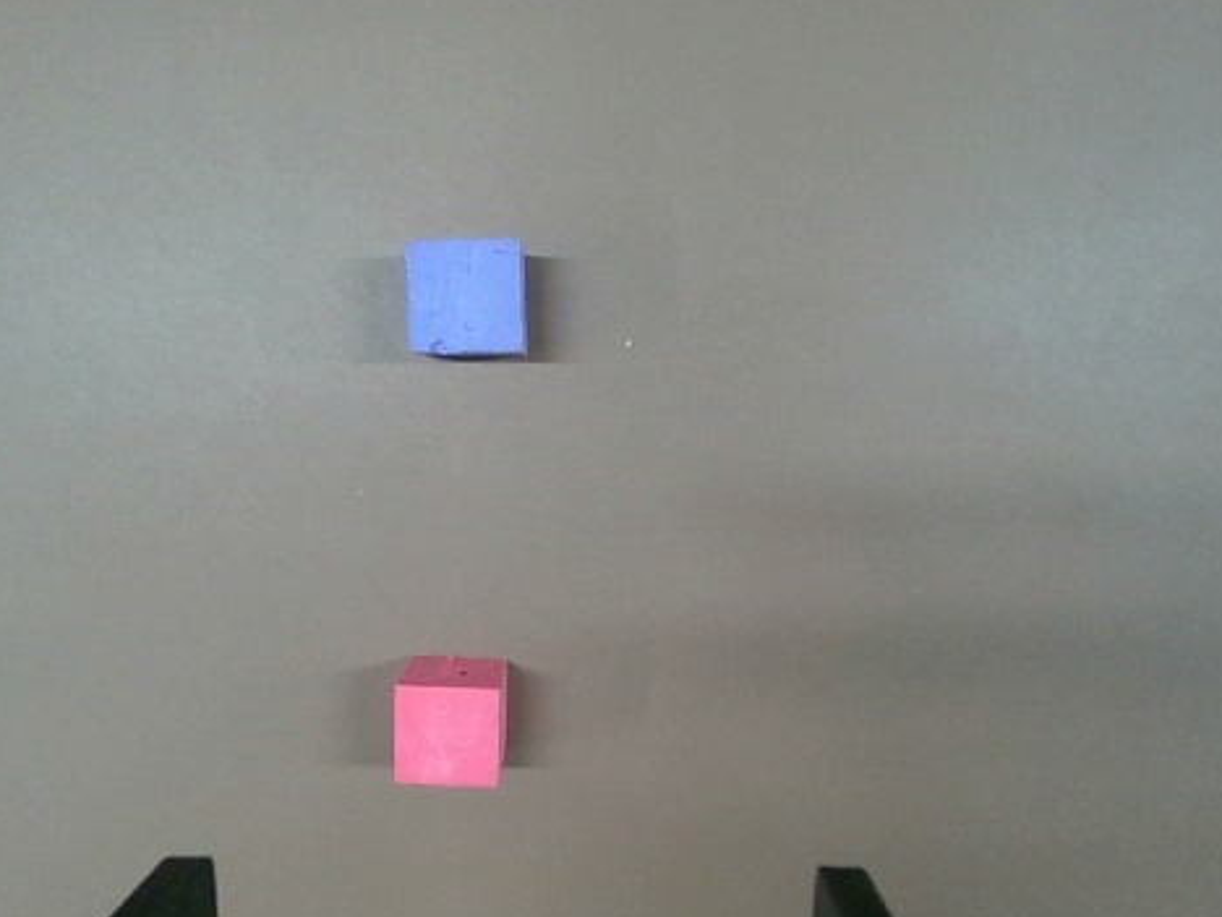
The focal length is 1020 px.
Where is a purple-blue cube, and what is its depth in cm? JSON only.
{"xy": [466, 301], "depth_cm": 53.9}
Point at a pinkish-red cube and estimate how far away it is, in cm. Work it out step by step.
Position in the image: (450, 724)
Endpoints: (448, 788), (452, 657)
Size in pixels = sqrt((452 - 448)^2 + (788 - 657)^2) = 131 px
Physical size: about 7.8 cm
Depth = focal length * physical size / size in pixels = 1020 * 7.8 / 131 = 60.7 cm
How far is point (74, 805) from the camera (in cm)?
64.2
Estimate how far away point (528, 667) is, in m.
0.630
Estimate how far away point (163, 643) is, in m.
0.626
